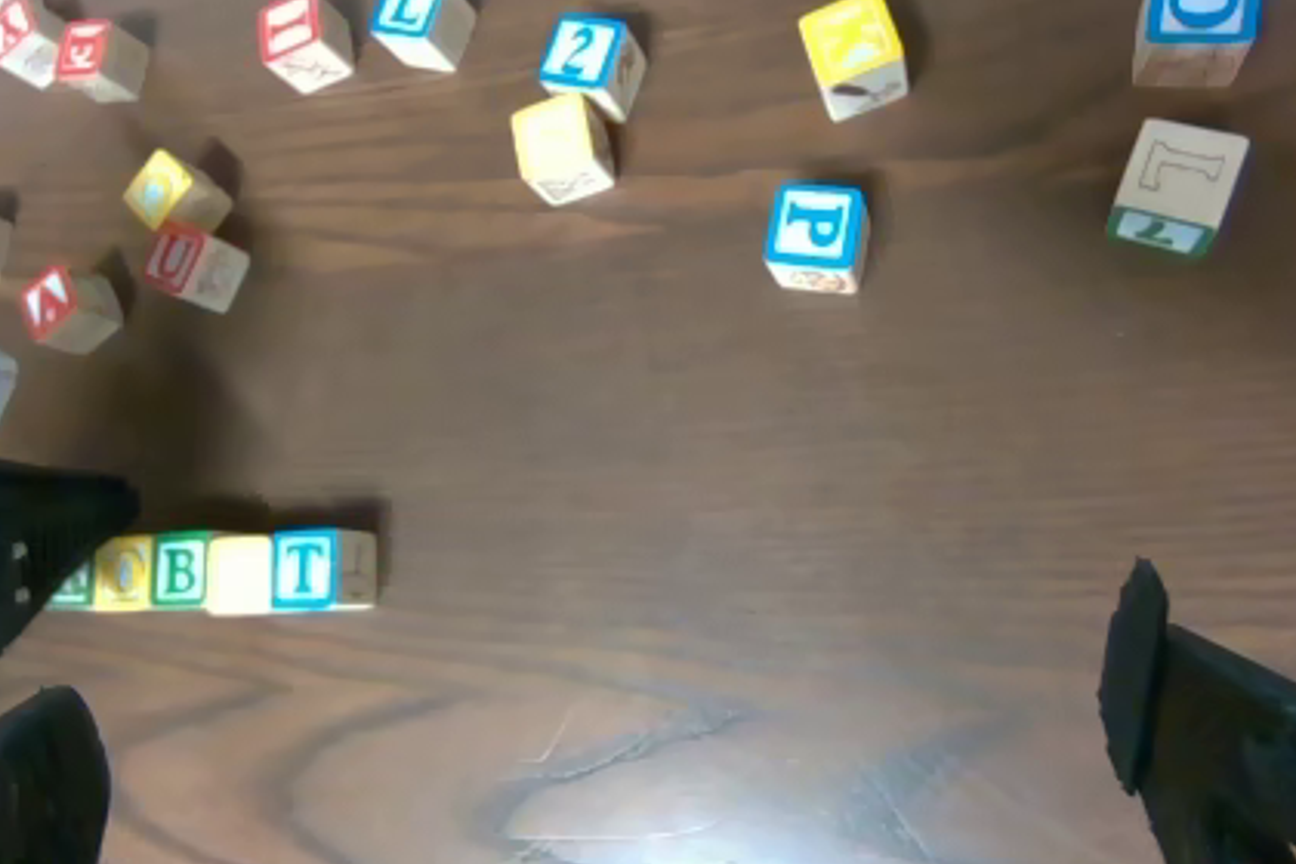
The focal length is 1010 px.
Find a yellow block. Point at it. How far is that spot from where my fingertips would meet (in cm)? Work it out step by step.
Where the fingertips would meet: pixel (578, 740), depth ≈ 9.5 cm
Yellow block: pixel (847, 32), depth ≈ 35.3 cm
Forward = object depth - fingertip depth = 35.3 - 9.5 = 25.8 cm
Right of the fingertips ≈ 9.5 cm
Down from the fingertips ≈ -15.5 cm
Distance = √(forward² + right² + down²) = √(25.8² + 9.5² + (-15.5)²) = 31.6 cm
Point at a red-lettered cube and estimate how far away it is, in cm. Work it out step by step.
Position in the image: (195, 270)
Edge pixels: (155, 249), (240, 285)
Span in pixels = √((240 - 155)² + (285 - 249)²) = 92 px
Real span ≈ 3.9 cm
Distance from the camera = focal length · real span / span in pixels = 1010 · 3.9 / 92 = 42.8 cm
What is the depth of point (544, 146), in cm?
39.0
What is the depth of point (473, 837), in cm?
37.0
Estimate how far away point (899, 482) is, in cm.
34.4
